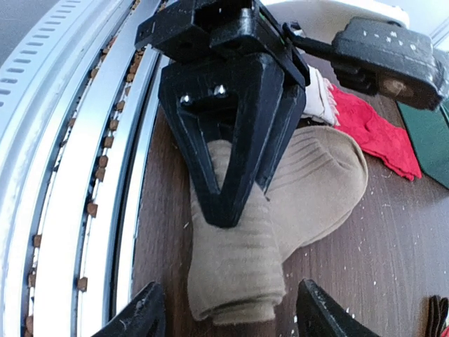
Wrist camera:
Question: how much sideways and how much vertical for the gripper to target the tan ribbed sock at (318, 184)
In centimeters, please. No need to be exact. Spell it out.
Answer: seven centimetres right; one centimetre up

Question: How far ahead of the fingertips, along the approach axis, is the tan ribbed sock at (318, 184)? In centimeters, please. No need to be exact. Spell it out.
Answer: nine centimetres

